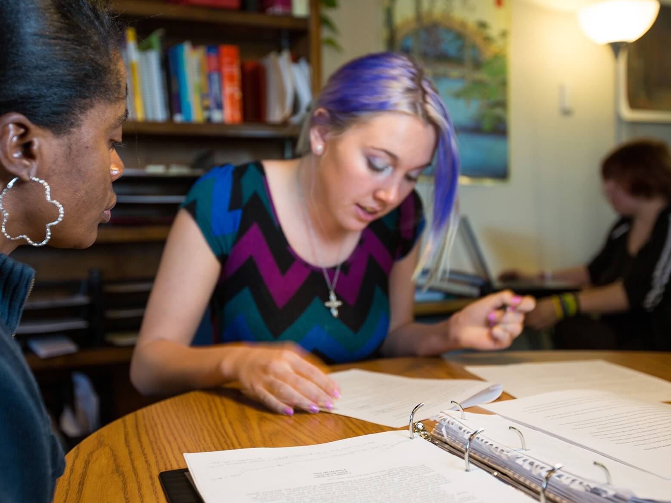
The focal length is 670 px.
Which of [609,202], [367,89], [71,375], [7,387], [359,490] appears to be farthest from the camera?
[609,202]

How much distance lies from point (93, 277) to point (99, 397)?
1.74 feet

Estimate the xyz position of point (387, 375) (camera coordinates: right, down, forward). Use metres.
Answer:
(0.09, 0.21, 1.12)

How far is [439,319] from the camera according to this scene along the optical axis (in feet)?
8.85

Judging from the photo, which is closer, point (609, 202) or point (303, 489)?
point (303, 489)

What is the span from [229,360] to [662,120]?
2947mm

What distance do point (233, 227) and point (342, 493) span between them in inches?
32.4

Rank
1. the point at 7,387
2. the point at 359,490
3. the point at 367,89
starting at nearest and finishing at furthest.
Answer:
the point at 7,387 → the point at 359,490 → the point at 367,89

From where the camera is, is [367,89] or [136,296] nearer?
[367,89]

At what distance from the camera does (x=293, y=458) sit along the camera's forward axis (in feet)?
2.24

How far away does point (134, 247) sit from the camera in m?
2.52

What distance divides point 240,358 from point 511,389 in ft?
1.35

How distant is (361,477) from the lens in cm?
62

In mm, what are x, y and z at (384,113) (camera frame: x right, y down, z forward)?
(93, -262, 1274)

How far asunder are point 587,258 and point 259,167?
2.26 m

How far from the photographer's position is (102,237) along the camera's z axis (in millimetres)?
2163

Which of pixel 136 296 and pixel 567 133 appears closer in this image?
pixel 136 296

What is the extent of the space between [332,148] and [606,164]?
177 cm

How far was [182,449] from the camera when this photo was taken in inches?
29.9

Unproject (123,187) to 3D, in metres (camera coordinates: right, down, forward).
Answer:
(-0.75, -0.22, 2.35)

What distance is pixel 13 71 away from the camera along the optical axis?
0.52 metres

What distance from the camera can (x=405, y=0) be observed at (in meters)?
2.80

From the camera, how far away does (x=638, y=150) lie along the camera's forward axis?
8.60 feet
